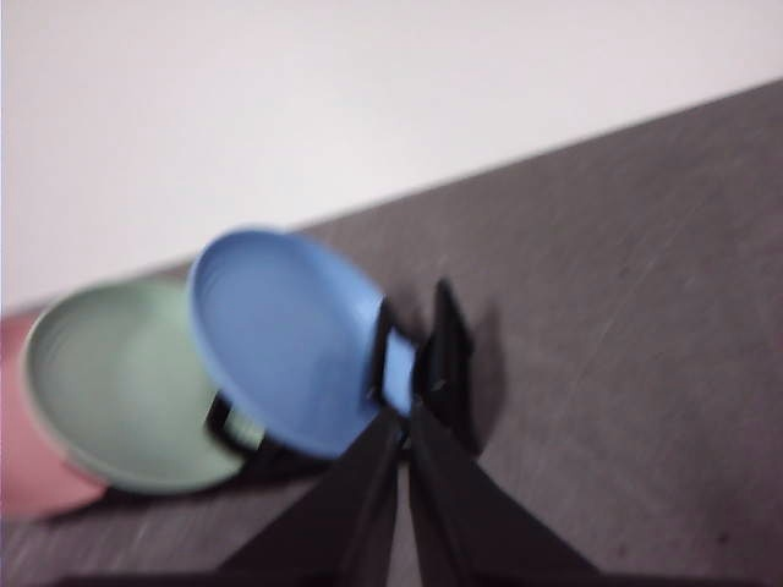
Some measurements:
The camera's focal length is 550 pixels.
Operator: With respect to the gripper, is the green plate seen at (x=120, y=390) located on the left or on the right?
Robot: left
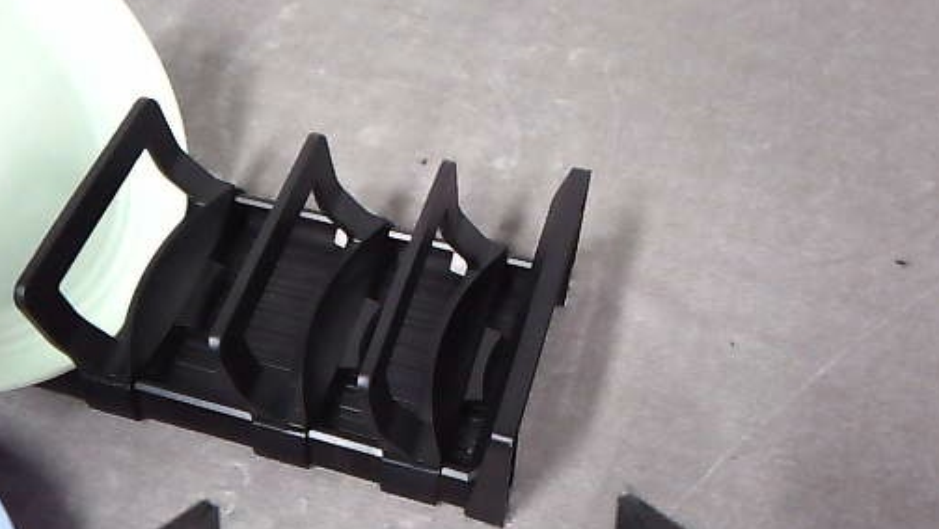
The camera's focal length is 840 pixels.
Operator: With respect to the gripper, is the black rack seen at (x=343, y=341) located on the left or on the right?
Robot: left
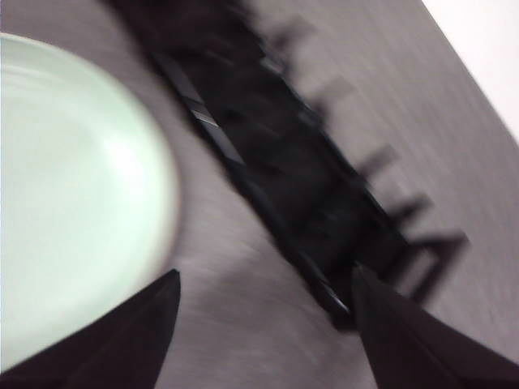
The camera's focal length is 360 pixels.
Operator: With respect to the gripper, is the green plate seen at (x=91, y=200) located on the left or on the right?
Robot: left
